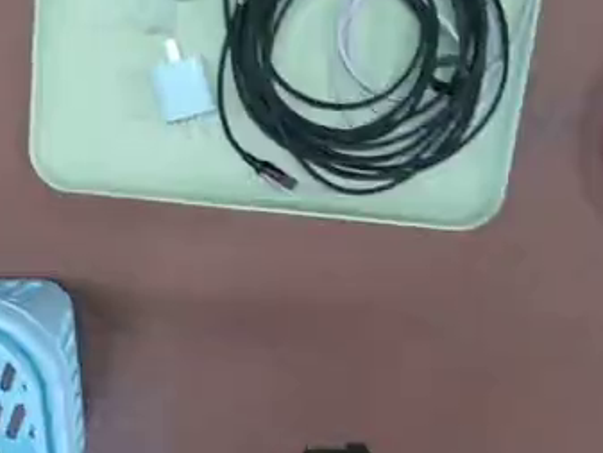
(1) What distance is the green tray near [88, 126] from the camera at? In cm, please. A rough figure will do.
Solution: Around 54 centimetres.
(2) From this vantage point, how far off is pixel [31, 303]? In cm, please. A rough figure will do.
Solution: Maybe 46 centimetres.
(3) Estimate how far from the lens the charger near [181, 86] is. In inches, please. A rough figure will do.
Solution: It's about 21 inches away.
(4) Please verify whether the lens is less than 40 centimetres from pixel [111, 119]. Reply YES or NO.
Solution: NO.
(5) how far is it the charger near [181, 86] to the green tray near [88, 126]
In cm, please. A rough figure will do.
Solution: ~8 centimetres
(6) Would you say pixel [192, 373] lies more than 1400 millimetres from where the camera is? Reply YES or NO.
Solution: NO.
